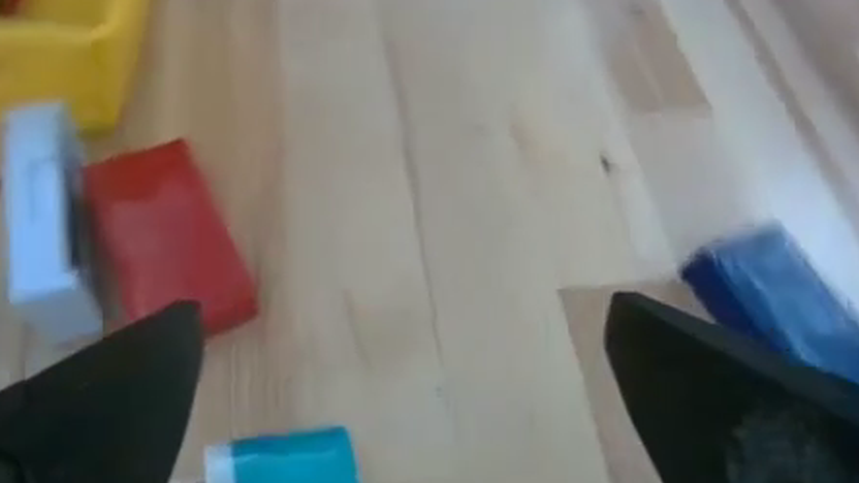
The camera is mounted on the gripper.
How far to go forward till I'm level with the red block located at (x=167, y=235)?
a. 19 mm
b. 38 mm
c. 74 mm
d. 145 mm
c. 74 mm
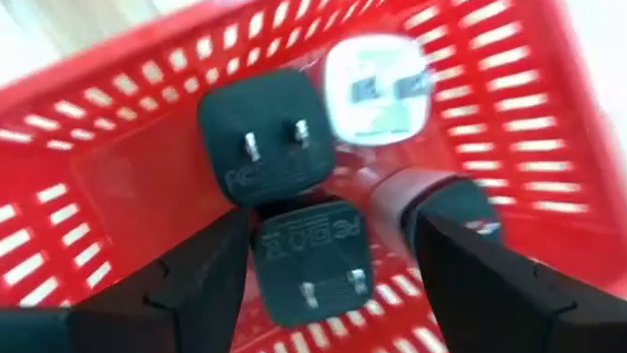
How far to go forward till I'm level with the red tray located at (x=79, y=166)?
26 mm
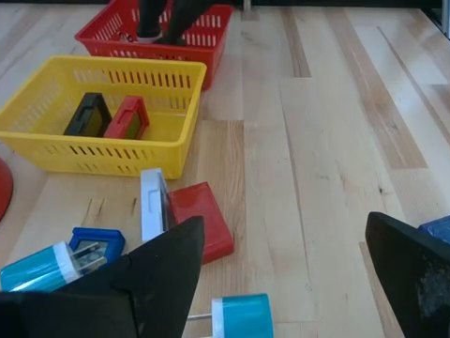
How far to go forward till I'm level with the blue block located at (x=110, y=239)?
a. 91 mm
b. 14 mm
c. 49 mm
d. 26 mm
a. 91 mm
